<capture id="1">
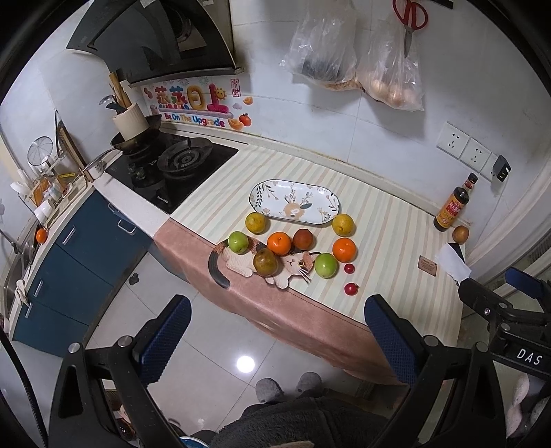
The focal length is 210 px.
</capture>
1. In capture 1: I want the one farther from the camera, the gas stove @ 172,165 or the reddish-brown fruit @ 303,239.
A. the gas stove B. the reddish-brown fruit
A. the gas stove
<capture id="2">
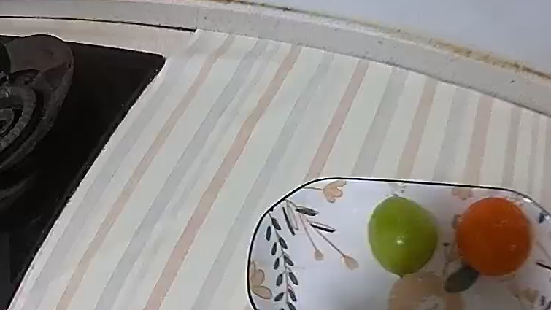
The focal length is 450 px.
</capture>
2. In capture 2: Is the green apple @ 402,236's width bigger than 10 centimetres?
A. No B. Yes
A. No
